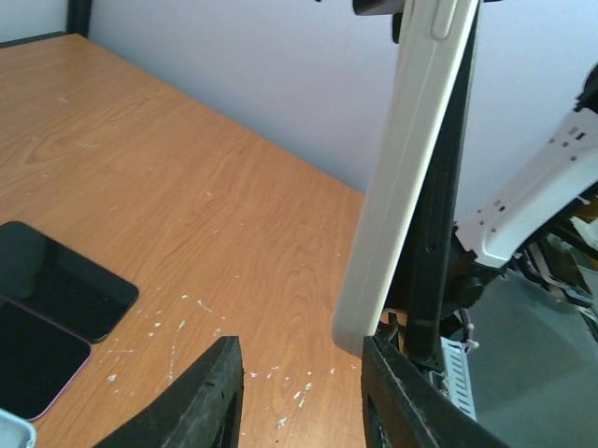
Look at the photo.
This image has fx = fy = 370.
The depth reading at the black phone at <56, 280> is 34.0 centimetres.
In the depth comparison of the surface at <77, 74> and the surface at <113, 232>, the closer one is the surface at <113, 232>.
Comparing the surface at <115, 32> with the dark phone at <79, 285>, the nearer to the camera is the dark phone at <79, 285>.
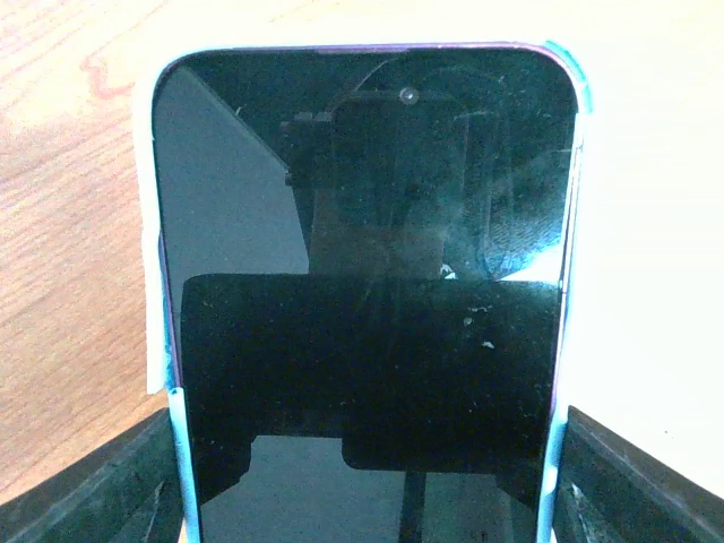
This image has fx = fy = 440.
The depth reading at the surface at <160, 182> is 7.3 centimetres.
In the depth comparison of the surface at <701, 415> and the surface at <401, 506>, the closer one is the surface at <401, 506>.
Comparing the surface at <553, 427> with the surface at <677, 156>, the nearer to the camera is the surface at <553, 427>.
